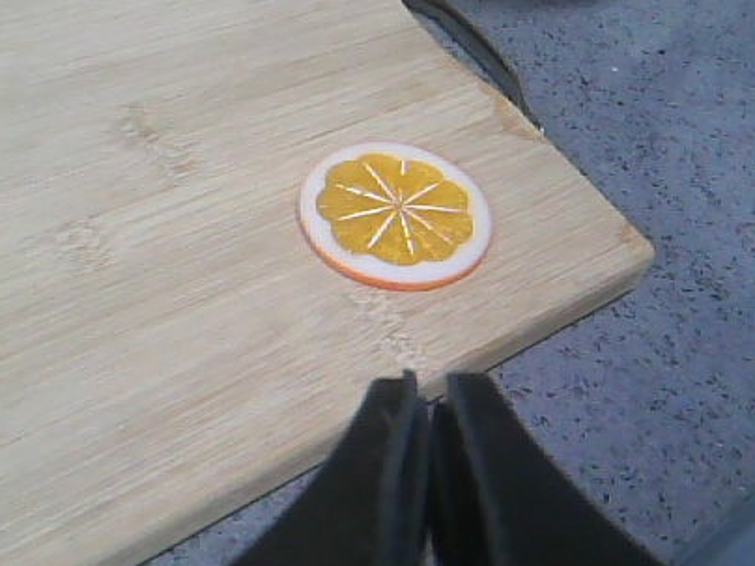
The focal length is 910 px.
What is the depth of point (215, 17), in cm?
32.6
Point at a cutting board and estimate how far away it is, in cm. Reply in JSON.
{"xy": [98, 344], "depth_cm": 23.4}
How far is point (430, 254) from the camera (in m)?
0.27
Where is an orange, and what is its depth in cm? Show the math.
Pixel: (393, 213)
Endpoints: (301, 215), (488, 215)
Size in the image = 488 - 301 = 187 px
True size: about 5.7 cm
Depth = focal length * true size / size in the image = 910 * 5.7 / 187 = 27.7 cm
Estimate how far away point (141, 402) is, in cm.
22.6
